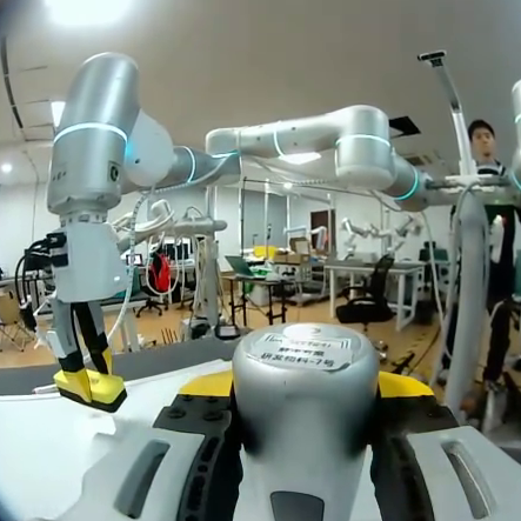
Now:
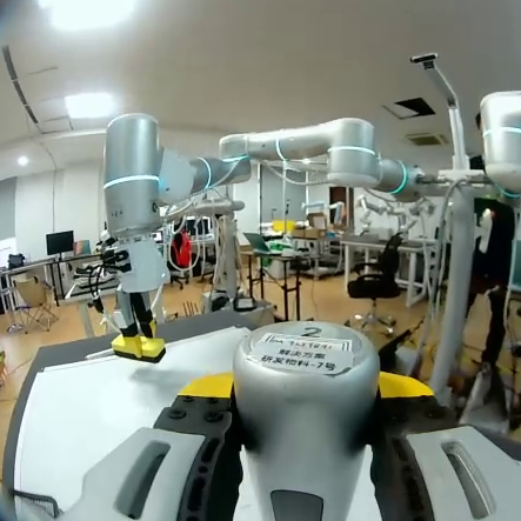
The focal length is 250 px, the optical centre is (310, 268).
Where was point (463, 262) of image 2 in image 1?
[476, 273]
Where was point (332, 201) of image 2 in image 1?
[313, 226]
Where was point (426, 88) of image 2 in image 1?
[412, 106]
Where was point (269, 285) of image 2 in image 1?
[252, 312]
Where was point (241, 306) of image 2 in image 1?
[223, 334]
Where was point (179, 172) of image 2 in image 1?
[155, 144]
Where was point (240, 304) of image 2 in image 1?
[222, 331]
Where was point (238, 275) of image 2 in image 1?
[219, 302]
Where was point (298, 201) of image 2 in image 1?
[279, 226]
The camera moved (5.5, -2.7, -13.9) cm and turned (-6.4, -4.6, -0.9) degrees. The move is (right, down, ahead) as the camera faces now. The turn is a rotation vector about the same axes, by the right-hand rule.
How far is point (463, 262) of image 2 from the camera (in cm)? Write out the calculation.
Match in image 1: (476, 273)
Lens distortion: too large to triangulate
Depth: about 81.1 cm
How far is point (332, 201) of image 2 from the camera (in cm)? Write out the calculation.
Match in image 1: (313, 226)
Lens distortion: small
Corrected for the turn = (313, 226) rotated by (6.4, 4.6, 0.9) degrees = (334, 197)
Disparity in y = 197 - 201 = -4 px, too small to triangulate
Depth: about 584.2 cm
